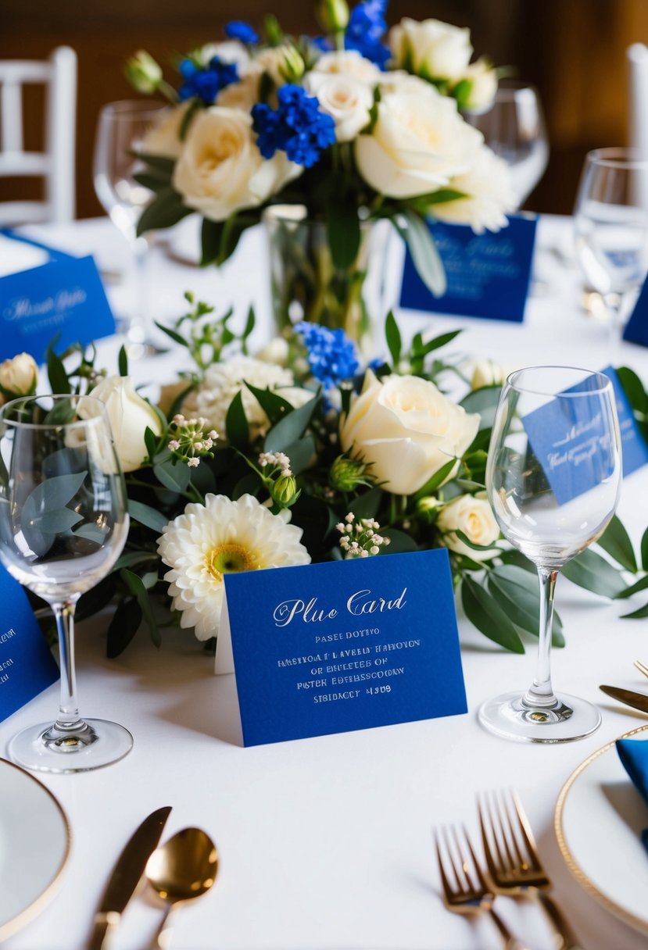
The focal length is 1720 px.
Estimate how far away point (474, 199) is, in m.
1.303
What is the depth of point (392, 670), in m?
0.924
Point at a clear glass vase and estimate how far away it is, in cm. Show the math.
Position in the image: (320, 276)
Endpoints: (263, 216), (371, 339)
Size in pixels = √((371 - 263)² + (339 - 216)²) = 164 px
Physical size ≈ 12.9 cm
Distance from the camera = focal length × physical size / size in pixels = 1720 × 12.9 / 164 = 135.3 cm
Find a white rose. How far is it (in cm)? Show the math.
Position in the image: (405, 430)
Endpoints: (343, 420), (471, 441)
Size in pixels = √((471 - 343)² + (441 - 420)²) = 130 px
Physical size ≈ 7.4 cm
Distance from the camera = focal length × physical size / size in pixels = 1720 × 7.4 / 130 = 97.9 cm
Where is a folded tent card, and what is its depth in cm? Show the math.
Position in the image: (341, 646)
Endpoints: (216, 661), (455, 631)
Size in pixels = √((455 - 216)² + (661 - 631)²) = 241 px
Physical size ≈ 12.8 cm
Distance from the camera = focal length × physical size / size in pixels = 1720 × 12.8 / 241 = 91.4 cm
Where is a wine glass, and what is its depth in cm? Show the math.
Position in the image: (550, 514)
Endpoints: (538, 739), (559, 366)
Size in pixels = √((559 - 538)² + (739 - 366)²) = 374 px
Physical size ≈ 19.4 cm
Distance from the camera = focal length × physical size / size in pixels = 1720 × 19.4 / 374 = 89.2 cm
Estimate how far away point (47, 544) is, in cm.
84.7
